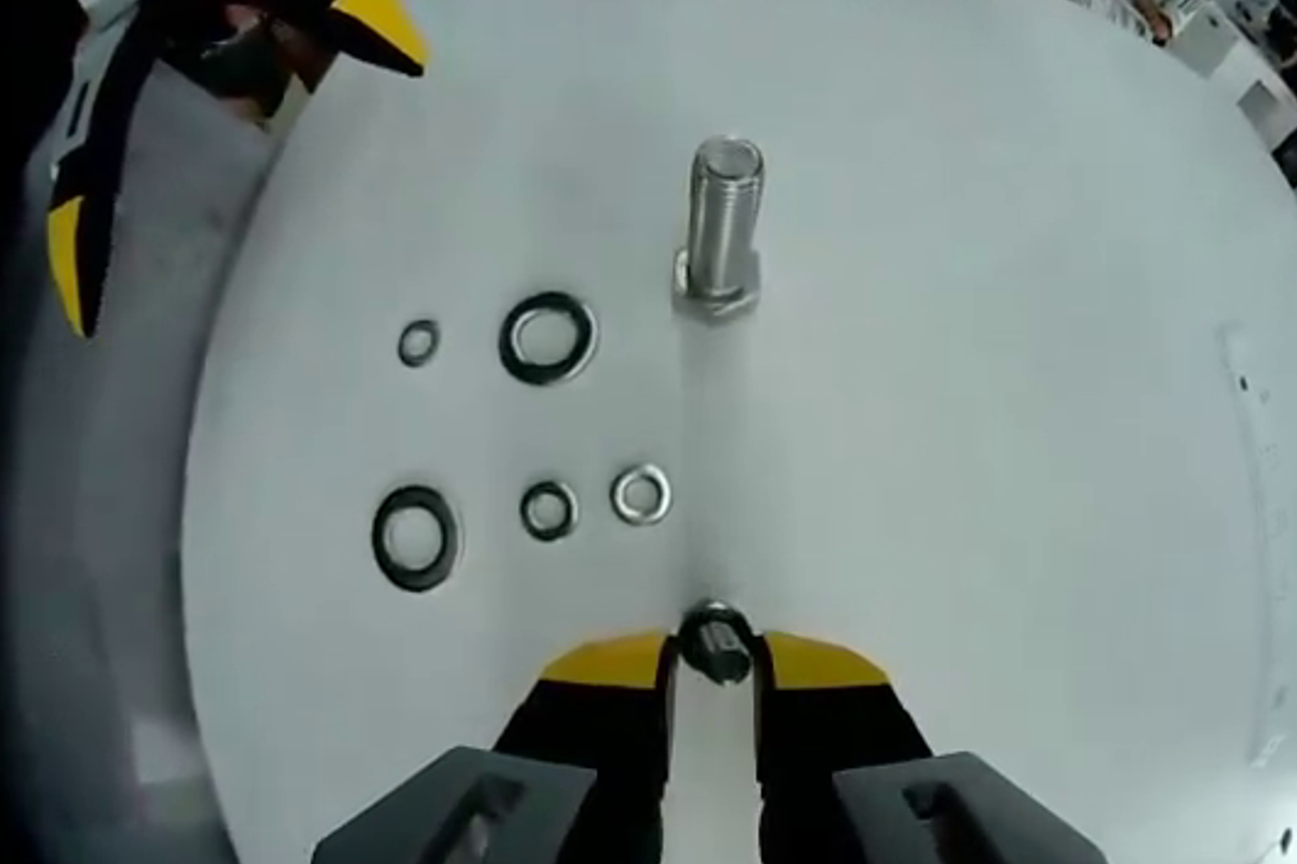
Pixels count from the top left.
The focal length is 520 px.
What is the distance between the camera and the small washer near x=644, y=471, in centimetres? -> 16.1
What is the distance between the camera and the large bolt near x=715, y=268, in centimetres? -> 15.4
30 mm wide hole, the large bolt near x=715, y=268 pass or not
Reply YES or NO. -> YES
